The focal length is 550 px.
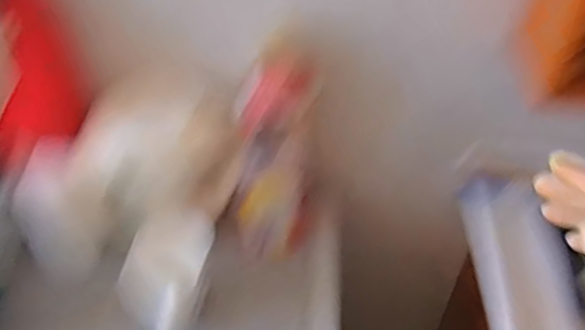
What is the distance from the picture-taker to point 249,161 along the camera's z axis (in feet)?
2.05

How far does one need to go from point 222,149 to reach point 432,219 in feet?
2.07

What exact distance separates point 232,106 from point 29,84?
0.22 metres

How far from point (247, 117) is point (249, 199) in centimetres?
9.6

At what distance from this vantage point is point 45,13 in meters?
0.58

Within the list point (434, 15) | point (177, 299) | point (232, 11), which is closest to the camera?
point (177, 299)

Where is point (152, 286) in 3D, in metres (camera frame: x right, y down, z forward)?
(-0.146, 0.126, 0.572)

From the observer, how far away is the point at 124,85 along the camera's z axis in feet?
2.06

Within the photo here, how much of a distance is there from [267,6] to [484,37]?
289 mm

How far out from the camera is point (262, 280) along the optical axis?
0.67 metres

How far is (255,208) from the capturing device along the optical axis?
0.65 metres

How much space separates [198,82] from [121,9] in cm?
11.6

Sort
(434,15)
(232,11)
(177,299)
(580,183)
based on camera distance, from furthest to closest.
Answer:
(434,15), (232,11), (177,299), (580,183)

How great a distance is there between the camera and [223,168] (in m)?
0.65

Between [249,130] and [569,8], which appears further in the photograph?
[249,130]

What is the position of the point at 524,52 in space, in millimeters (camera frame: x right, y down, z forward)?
(251, -122, 597)

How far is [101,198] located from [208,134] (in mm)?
144

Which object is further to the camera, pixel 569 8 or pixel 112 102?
pixel 112 102

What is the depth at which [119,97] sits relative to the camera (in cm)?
61.6

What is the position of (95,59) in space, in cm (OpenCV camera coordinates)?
(-22.1, -11.8, 61.6)

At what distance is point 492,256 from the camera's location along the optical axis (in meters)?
0.62

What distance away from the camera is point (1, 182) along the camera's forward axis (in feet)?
2.19

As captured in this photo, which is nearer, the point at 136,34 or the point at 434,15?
the point at 136,34
